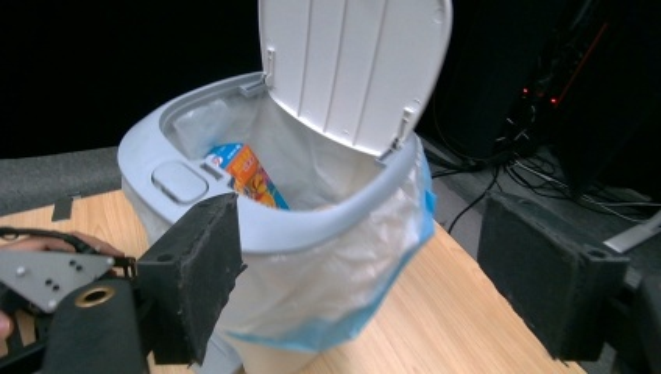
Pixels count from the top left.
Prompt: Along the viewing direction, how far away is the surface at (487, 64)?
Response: 142.6 centimetres

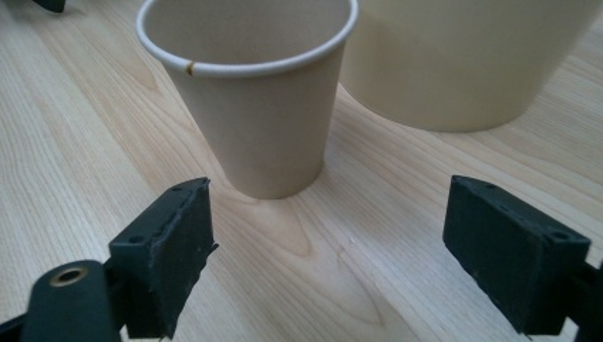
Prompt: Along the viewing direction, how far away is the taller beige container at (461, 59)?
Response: 14.0 centimetres

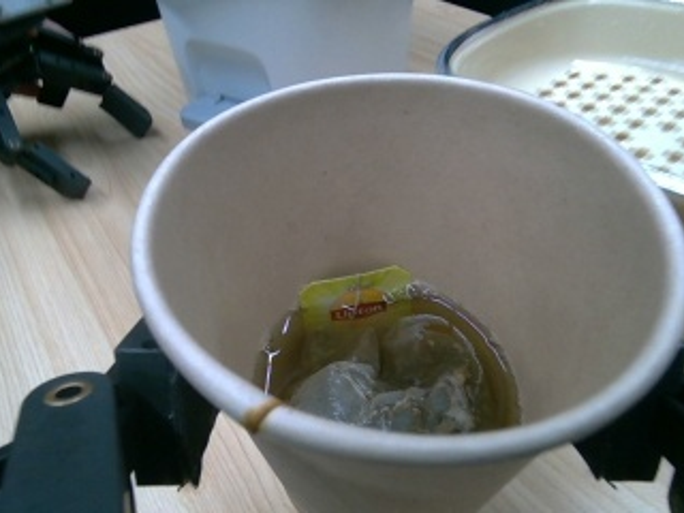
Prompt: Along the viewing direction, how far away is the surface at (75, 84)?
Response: 33.8 centimetres

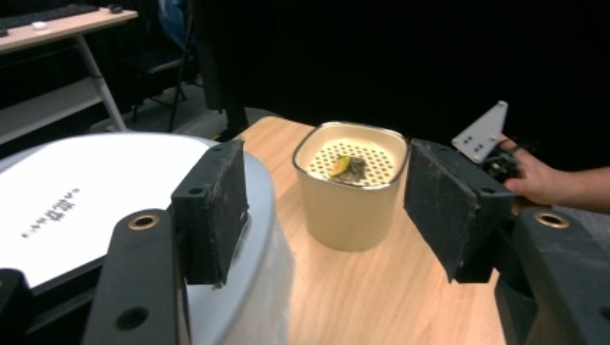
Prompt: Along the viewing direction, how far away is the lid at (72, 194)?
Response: 17.8 centimetres

